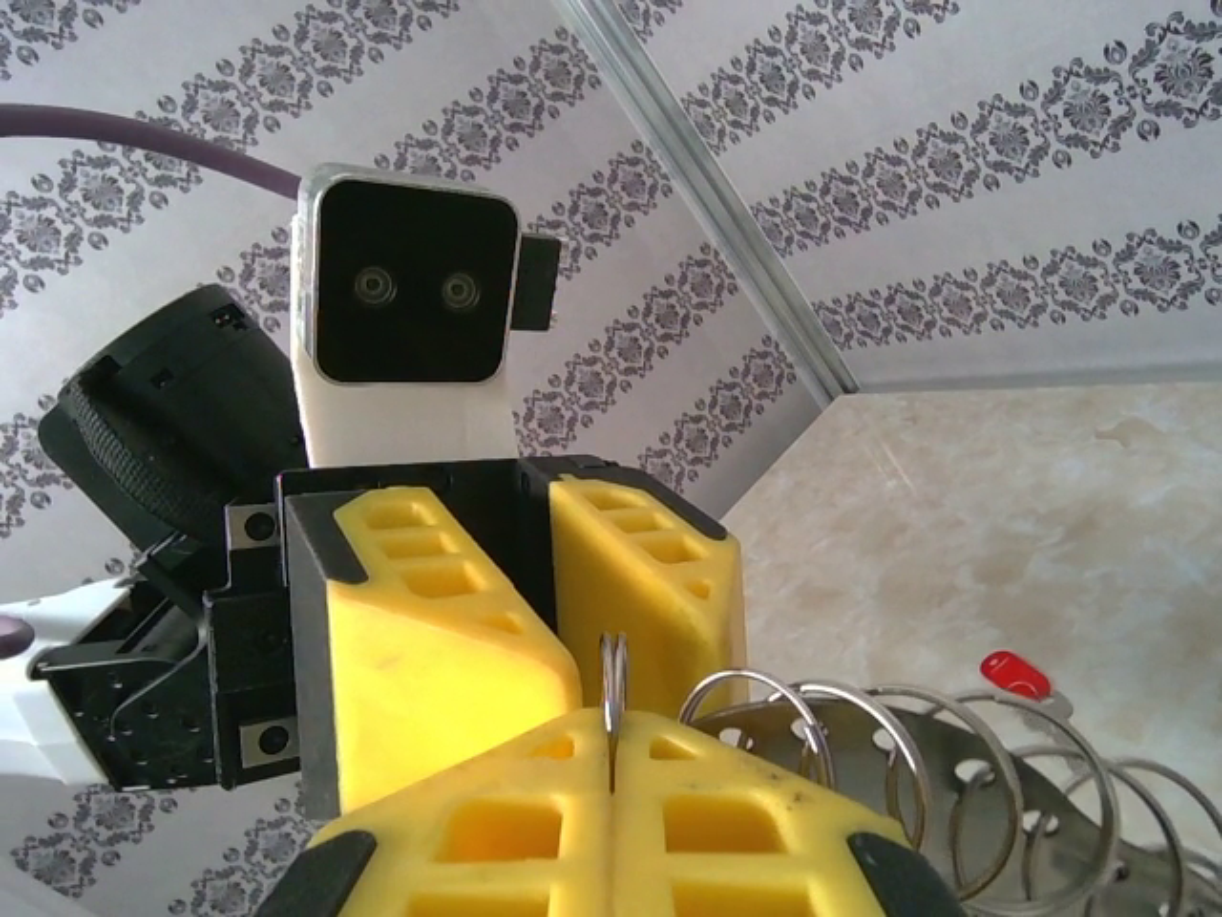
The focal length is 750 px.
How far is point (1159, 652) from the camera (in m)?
0.40
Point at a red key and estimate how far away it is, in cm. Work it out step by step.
Location: (1003, 667)
Edges: (984, 659), (1051, 692)
Span in pixels = √((1051 - 984)² + (692 - 659)²) = 75 px
Real span ≈ 4.4 cm
Depth = focal length × real span / span in pixels = 750 × 4.4 / 75 = 44.0 cm
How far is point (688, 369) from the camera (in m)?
0.86
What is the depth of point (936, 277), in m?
0.71
